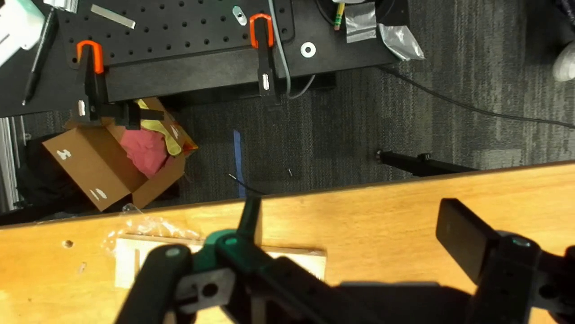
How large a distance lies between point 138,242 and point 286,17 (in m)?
0.316

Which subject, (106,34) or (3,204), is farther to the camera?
(3,204)

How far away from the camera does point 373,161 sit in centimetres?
119.3

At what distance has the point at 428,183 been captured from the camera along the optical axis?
33.6 centimetres

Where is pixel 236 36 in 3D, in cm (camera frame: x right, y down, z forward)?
(-6.7, -16.2, 42.2)

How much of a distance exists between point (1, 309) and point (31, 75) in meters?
0.290

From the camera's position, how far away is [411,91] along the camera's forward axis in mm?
1159

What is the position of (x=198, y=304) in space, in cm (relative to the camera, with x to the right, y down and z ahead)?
(-3.1, 4.8, 11.2)

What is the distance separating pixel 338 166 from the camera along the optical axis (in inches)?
47.30

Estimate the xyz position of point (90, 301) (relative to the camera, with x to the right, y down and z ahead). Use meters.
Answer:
(-0.219, 0.151, 0.362)

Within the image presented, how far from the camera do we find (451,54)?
113.9 centimetres

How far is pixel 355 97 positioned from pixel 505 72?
20.46 inches

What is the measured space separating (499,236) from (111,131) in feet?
3.994

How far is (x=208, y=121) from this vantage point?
1.205 metres

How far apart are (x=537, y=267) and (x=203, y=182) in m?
1.205

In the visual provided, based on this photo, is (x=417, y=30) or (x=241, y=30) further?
(x=417, y=30)

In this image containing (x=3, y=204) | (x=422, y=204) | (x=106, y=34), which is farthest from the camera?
(x=3, y=204)

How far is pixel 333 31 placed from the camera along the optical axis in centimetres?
42.7

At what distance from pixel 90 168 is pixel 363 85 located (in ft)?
3.048

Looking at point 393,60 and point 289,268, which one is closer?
point 289,268

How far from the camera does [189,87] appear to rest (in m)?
0.445

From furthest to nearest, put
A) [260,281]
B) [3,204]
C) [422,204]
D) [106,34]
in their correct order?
[3,204]
[106,34]
[422,204]
[260,281]

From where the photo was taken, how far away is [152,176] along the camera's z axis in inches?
44.83
